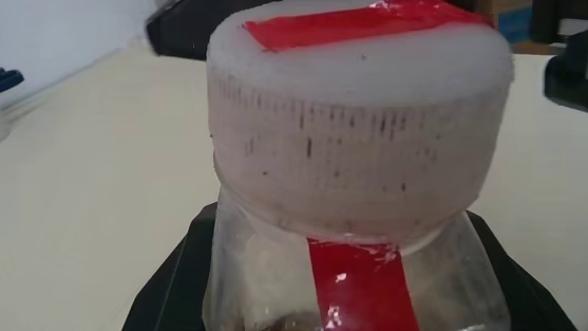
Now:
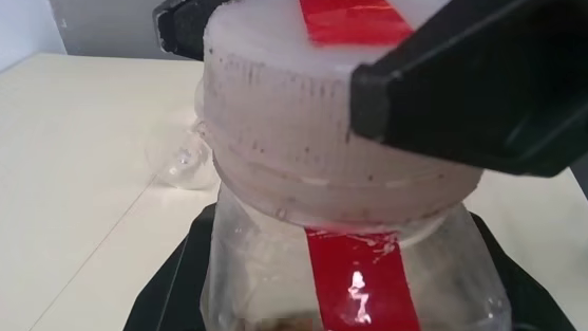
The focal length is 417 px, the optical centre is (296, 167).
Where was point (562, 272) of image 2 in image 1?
out of view
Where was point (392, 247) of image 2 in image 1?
moved
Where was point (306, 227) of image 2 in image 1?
moved
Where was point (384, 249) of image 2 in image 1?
moved
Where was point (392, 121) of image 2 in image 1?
moved
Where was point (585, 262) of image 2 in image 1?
out of view
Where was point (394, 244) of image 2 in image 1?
moved
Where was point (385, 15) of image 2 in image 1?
moved
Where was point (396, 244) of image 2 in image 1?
moved
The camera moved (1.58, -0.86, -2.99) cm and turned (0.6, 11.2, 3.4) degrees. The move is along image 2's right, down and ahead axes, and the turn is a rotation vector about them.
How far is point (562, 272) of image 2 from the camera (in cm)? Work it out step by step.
Same point in image 1: out of view, so can't triangulate
Depth by eye ≈ 30.7 cm
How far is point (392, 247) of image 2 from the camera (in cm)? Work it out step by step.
Same point in image 1: it moved, so can't triangulate
Depth by eye ≈ 6.0 cm
